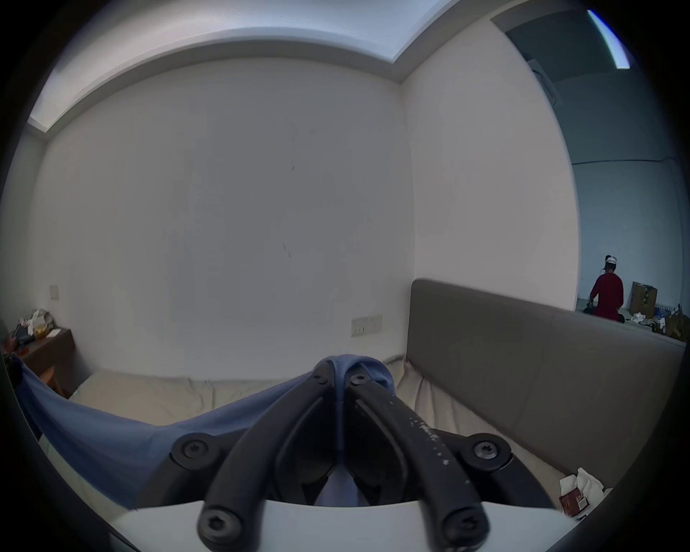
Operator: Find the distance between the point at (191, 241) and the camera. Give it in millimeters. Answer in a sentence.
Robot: The point at (191, 241) lies at roughly 727 millimeters from the camera.
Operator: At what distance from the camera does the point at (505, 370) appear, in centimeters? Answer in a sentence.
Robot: The z-distance from the camera to the point at (505, 370) is 51.0 centimeters.
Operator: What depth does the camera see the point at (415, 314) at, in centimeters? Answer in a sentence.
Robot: Relative to the camera, the point at (415, 314) sits at a depth of 103.4 centimeters.
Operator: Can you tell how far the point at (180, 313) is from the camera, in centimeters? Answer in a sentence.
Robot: In this image, the depth of the point at (180, 313) is roughly 73.5 centimeters.
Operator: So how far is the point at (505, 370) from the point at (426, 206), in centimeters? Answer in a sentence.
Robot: The point at (505, 370) and the point at (426, 206) sit about 84.0 centimeters from each other.
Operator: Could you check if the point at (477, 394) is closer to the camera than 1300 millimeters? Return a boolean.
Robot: true
